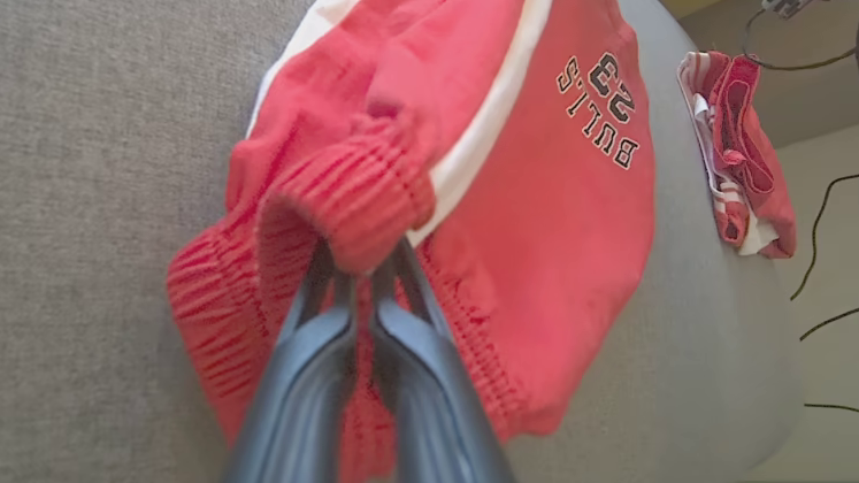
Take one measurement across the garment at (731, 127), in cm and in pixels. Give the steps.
True size ≈ 18.5 cm
Endpoints: (713, 50), (762, 255)
Size in the image = sqrt((762 - 713)^2 + (255 - 50)^2) = 211 px
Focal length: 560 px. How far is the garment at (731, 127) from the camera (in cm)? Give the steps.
Depth = focal length * true size / size in the image = 560 * 18.5 / 211 = 49.1 cm
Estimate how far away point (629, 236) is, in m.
0.249
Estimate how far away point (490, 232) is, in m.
0.192
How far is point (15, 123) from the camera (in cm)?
12.0
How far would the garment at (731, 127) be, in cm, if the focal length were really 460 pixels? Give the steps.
Depth = focal length * true size / size in the image = 460 * 18.5 / 211 = 40.3 cm
